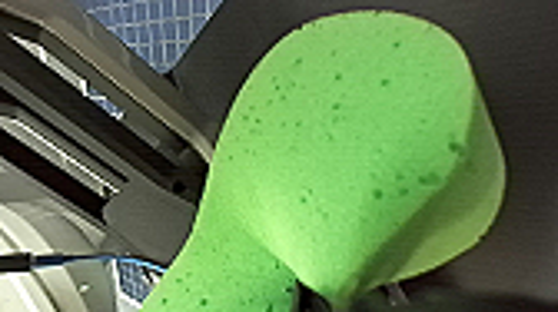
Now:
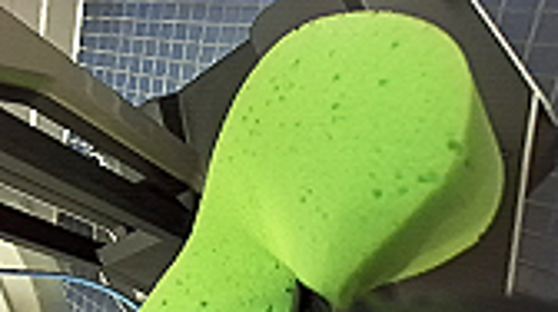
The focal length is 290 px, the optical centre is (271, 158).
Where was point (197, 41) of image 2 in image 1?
[192, 0]
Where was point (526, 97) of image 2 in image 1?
out of view
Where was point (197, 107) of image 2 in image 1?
[195, 82]
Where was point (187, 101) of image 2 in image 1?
[184, 76]
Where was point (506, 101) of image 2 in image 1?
out of view
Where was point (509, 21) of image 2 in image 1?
out of view
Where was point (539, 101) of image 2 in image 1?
out of view
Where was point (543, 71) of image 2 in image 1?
out of view
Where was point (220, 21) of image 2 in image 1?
out of view
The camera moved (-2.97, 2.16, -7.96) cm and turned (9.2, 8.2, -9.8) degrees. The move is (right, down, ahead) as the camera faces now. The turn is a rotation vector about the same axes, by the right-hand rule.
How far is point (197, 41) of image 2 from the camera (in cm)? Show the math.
Same point in image 1: (192, 0)
Lens distortion: small
With the camera's turn undone = (192, 0) rotated by (-9.2, -8.2, 9.8) degrees = (177, 37)
Disparity in x = 177 − 197 = -20 px
Pixels from centre = 177 − 271 = -94 px
Depth = (focal length × move right − pixels from centre × move ahead) / disparity = (290 × (-2.97) − (-94) × (-7.96)) / (-20) = (-861.3 − 748.24) / (-20) = -1609.54 / (-20) = 80.5 cm
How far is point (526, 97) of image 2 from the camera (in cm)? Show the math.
Same point in image 1: out of view, so can't triangulate
Depth by eye ≈ 25.9 cm
